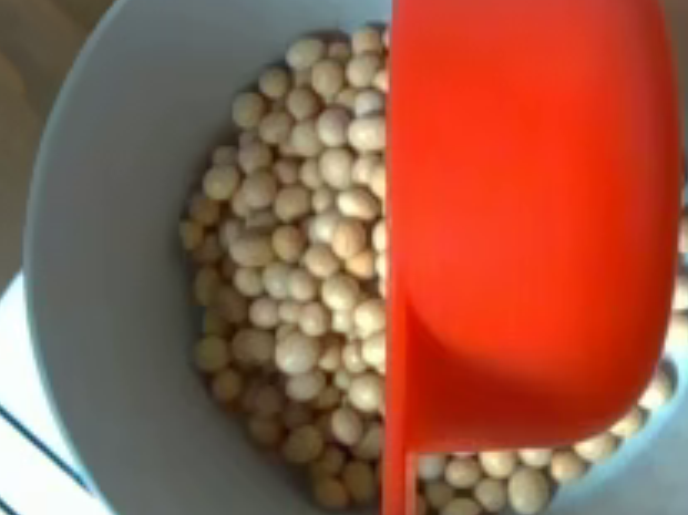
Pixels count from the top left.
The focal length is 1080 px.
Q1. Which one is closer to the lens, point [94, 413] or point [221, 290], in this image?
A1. point [94, 413]

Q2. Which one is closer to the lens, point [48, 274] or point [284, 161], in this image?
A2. point [48, 274]

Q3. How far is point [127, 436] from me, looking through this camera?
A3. about 177 mm

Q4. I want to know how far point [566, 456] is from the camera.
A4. about 189 mm

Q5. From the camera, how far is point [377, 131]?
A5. about 189 mm

